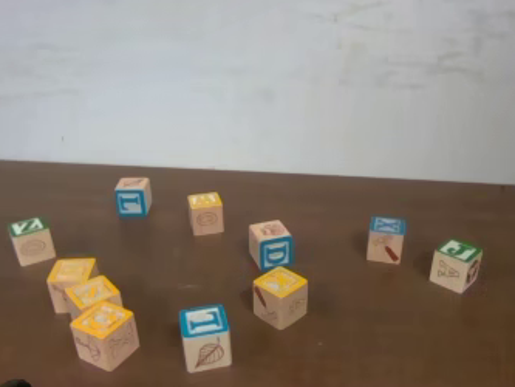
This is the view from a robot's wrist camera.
the pale block at 204,328 est. width: 3 centimeters.
max dimension of the pale block at 204,328: 4 centimeters.
sensor-to-pale block at 204,328 distance: 32 centimeters.
